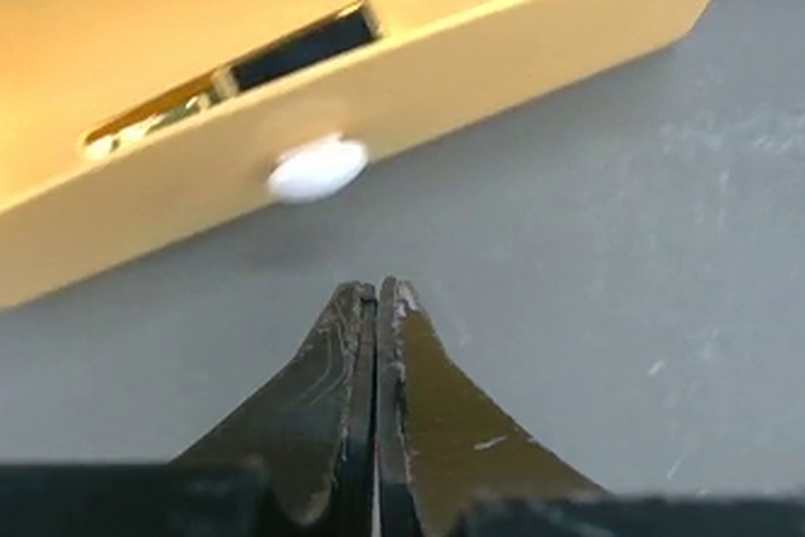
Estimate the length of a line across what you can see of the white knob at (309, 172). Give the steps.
Physical span: about 2.2 cm
Edges: (269, 188), (366, 152)
Span in pixels = sqrt((366 - 269)^2 + (188 - 152)^2) = 103 px
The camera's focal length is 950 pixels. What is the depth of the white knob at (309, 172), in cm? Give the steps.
Depth = focal length * physical span / span in pixels = 950 * 2.2 / 103 = 20.3 cm
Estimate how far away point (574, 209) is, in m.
0.224
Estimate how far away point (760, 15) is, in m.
0.227
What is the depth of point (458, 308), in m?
0.223
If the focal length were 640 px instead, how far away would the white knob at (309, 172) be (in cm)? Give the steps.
Depth = focal length * physical span / span in pixels = 640 * 2.2 / 103 = 13.7 cm
